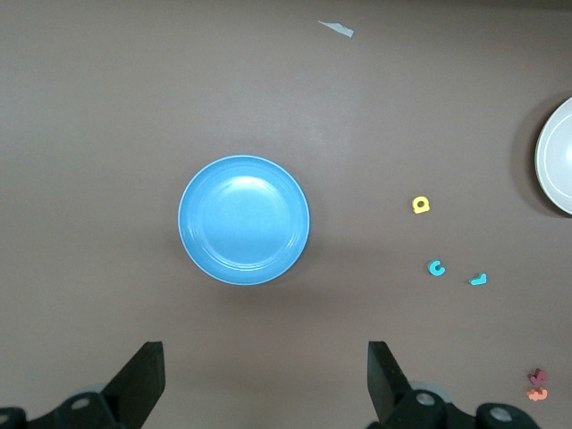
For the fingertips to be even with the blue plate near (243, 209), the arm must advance 37.8 centimeters.
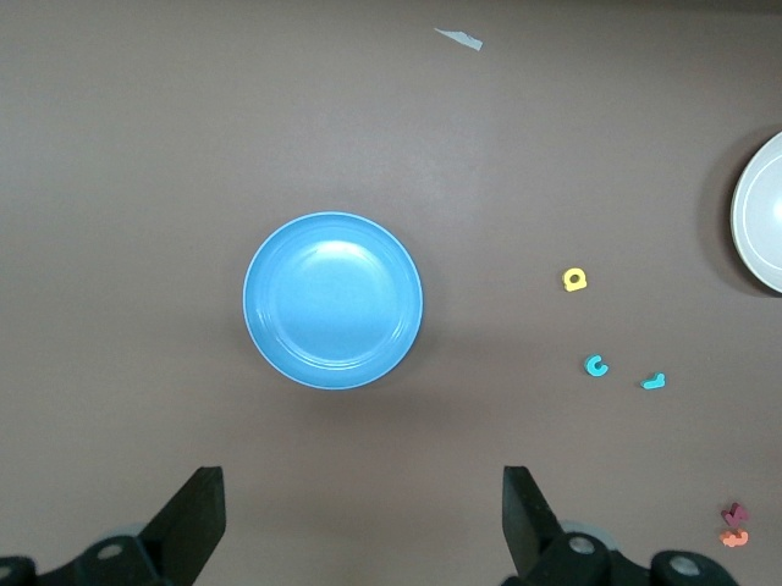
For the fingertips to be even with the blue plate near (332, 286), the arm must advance 37.8 centimeters.
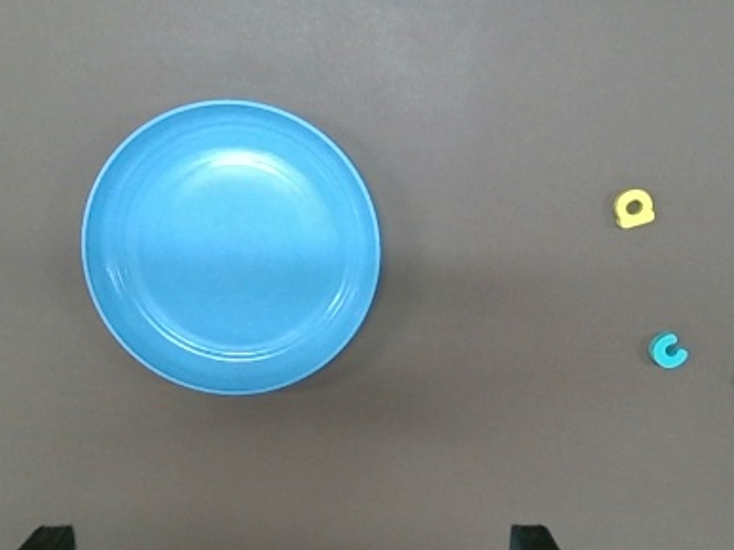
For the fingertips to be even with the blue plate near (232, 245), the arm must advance 34.5 centimeters.
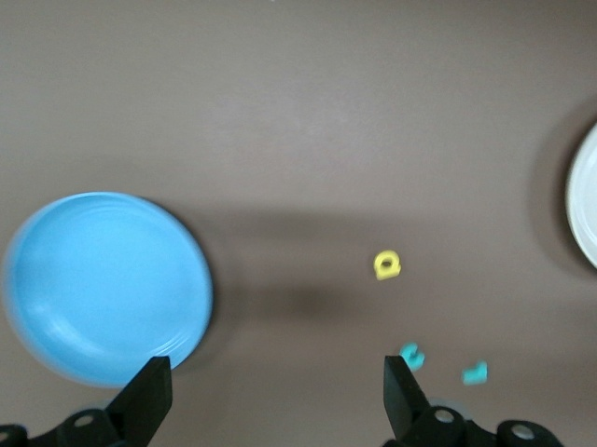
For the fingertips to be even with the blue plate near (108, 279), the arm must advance 20.5 centimeters.
